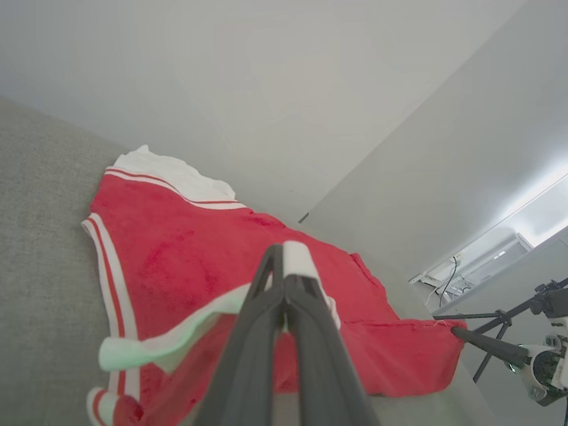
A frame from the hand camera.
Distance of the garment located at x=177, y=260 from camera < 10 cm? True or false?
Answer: false
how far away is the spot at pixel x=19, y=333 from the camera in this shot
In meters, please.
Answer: The camera is 0.148 m from the spot at pixel x=19, y=333.
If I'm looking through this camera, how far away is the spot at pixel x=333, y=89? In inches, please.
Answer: About 20.7 in from the camera.
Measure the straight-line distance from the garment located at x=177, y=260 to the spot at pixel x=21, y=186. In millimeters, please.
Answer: My estimate is 122 mm.
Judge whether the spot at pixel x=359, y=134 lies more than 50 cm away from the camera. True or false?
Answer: true
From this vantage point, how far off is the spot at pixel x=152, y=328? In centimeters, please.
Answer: Roughly 19.5 cm from the viewpoint.
